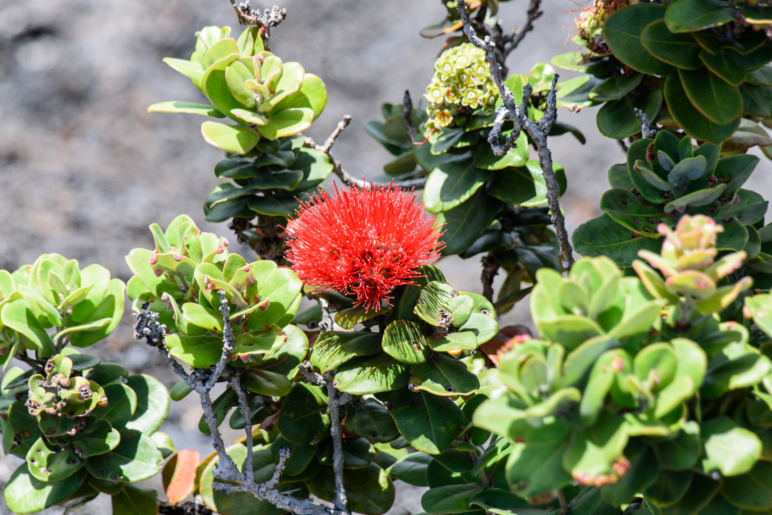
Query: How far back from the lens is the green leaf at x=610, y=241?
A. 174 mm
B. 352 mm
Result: B. 352 mm
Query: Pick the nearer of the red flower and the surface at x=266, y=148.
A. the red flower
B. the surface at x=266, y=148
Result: A. the red flower
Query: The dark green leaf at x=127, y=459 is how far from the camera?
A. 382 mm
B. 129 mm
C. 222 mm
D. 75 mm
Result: A. 382 mm
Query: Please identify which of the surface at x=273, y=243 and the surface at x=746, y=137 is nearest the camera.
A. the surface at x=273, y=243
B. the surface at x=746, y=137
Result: B. the surface at x=746, y=137
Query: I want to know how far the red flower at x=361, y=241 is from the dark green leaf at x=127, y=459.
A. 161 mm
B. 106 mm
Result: A. 161 mm
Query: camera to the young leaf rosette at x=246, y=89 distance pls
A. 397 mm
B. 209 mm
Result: A. 397 mm
